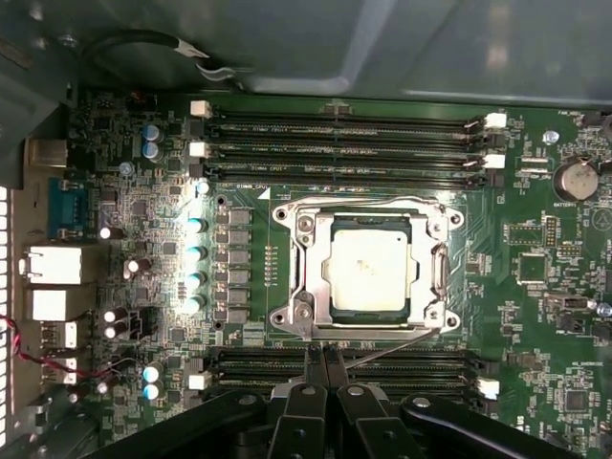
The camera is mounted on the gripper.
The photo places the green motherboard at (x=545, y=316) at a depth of two hundred twelve millimetres.
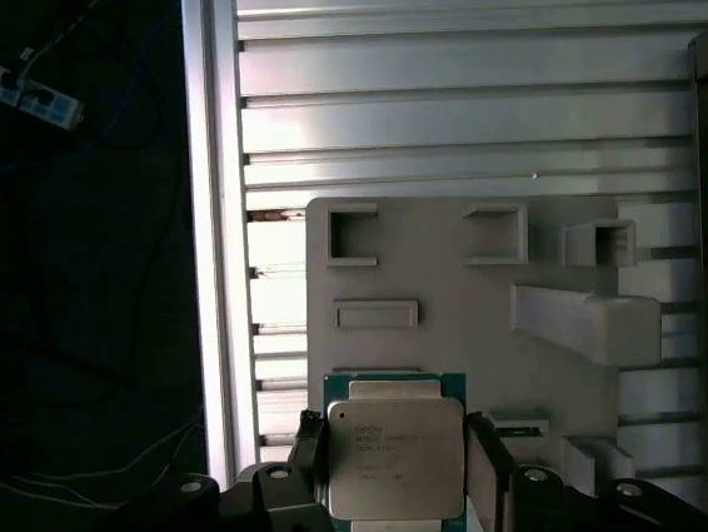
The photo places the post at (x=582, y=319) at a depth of two hundred seventeen millimetres.
